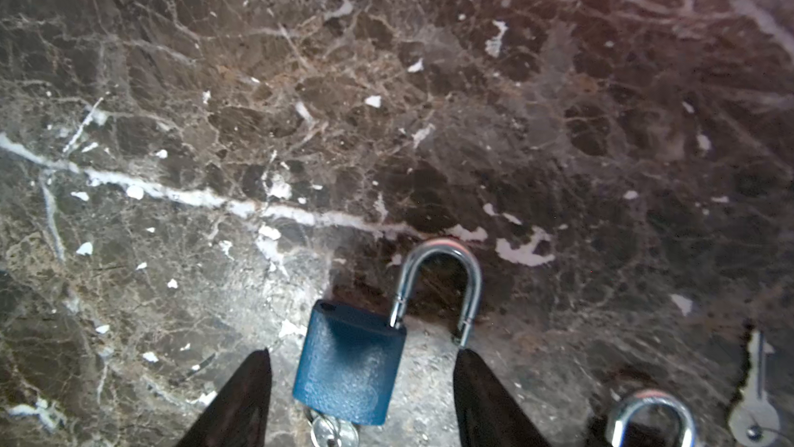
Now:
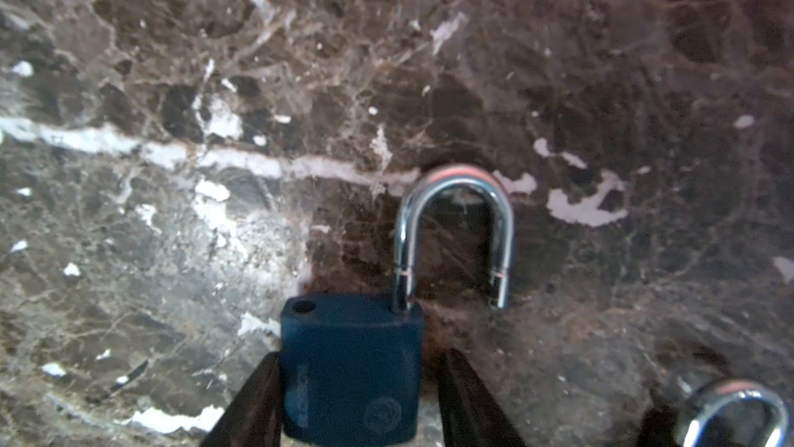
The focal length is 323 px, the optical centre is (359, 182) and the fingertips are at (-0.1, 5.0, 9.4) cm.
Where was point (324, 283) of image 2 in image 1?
[340, 301]
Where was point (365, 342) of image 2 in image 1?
[366, 339]
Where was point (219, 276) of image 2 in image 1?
[269, 292]
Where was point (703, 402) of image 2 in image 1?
[624, 405]
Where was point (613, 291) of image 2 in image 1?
[551, 316]
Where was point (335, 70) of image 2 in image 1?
[351, 157]
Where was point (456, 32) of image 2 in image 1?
[428, 135]
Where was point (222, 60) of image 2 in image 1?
[282, 150]
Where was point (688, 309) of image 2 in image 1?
[610, 333]
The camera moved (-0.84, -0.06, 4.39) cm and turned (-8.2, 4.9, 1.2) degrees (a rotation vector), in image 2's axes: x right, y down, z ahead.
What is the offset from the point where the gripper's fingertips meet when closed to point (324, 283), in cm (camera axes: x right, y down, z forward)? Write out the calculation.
In image 1: (340, 301)
Lens distortion: small, but non-square pixels can throw off triangulation
Depth ≈ 9.3 cm
Right of the camera ≈ -1.0 cm
Down from the camera ≈ 2.7 cm
Offset = (right, down, depth) - fingertips = (-1.0, 2.7, 9.3) - (-0.1, 5.0, 9.4) = (-0.9, -2.3, -0.1) cm
Is that point where the fingertips would close? no
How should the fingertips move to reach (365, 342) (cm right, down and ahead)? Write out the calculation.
In image 1: (366, 339)
Lens distortion: small
With the camera's turn undone = (366, 339) rotated by (8.2, -4.9, -1.2) degrees = (341, 285)
Disparity in y = 285 - 342 = -57 px
Pixels from centre = 285 - 182 = 103 px
Depth = (focal length * move down - pixels from centre * move ahead) / disparity = (323 * (-0.06) - 103 * 4.39) / (-57) = (-19.38 - 452.17) / (-57) = -471.55 / (-57) = 8.3 cm
Right of the camera ≈ 0.2 cm
Down from the camera ≈ 3.8 cm
Offset = (right, down, depth) - fingertips = (0.2, 3.8, 8.3) - (-0.1, 5.0, 9.4) = (0.3, -1.2, -1.1) cm
Is that point where the fingertips would close? maybe
